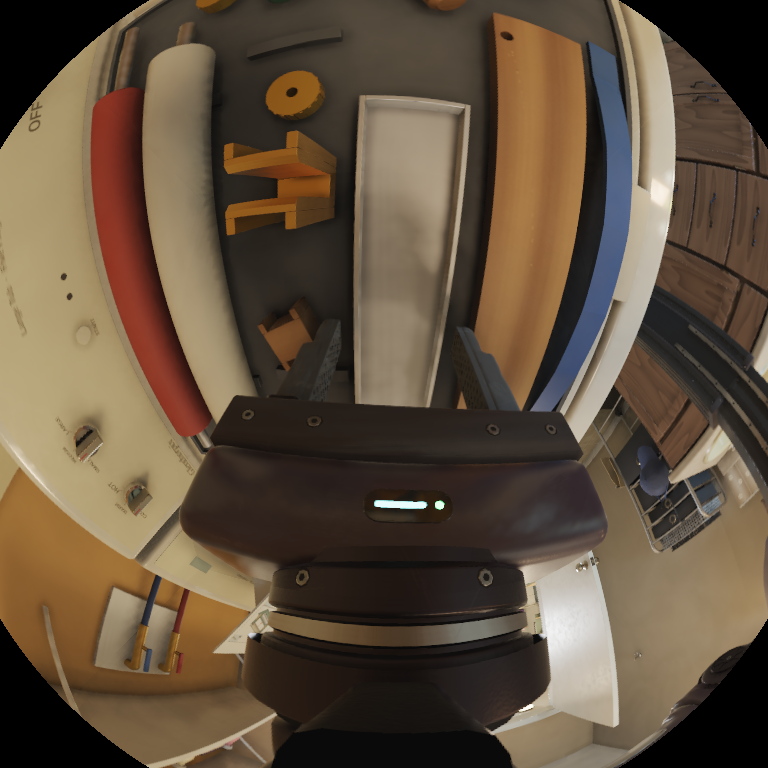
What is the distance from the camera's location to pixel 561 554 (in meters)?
0.045

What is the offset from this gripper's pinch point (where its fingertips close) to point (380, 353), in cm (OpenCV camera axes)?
(-1.0, 0.7, 2.9)

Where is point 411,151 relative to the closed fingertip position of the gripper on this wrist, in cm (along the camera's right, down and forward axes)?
(0.7, -9.7, -5.3)

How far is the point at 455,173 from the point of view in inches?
4.48

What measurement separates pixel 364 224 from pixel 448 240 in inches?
1.94

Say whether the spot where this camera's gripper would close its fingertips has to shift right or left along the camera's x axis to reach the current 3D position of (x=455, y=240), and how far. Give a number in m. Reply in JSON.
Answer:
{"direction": "right", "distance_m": 0.030}

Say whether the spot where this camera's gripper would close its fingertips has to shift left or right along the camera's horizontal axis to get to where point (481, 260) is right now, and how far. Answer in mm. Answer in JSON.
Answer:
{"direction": "right", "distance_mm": 51}

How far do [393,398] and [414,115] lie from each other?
19.7 centimetres

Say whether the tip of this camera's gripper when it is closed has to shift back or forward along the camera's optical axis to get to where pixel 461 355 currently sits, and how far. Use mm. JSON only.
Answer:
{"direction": "back", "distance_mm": 20}

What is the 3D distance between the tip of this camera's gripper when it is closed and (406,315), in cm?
2.0

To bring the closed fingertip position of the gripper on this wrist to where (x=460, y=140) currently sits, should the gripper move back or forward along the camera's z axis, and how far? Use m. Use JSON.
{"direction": "back", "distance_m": 0.064}

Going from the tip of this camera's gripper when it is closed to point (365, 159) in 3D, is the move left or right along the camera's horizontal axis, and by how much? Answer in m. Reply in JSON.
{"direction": "left", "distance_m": 0.018}

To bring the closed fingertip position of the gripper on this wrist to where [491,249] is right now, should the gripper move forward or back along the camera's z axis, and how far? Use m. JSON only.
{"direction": "back", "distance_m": 0.029}

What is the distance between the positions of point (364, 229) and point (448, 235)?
0.160 ft

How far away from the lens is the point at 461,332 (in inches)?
5.86

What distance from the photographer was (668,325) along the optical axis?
1.241 ft

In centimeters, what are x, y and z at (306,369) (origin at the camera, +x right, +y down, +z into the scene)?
(-3.3, -0.6, 11.2)

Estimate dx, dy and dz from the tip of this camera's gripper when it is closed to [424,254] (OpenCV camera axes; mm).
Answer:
(16, -48, -15)

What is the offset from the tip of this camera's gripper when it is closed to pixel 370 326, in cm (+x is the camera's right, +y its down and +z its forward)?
(-1.7, -1.0, 1.6)

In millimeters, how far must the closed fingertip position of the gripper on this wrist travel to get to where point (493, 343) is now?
66
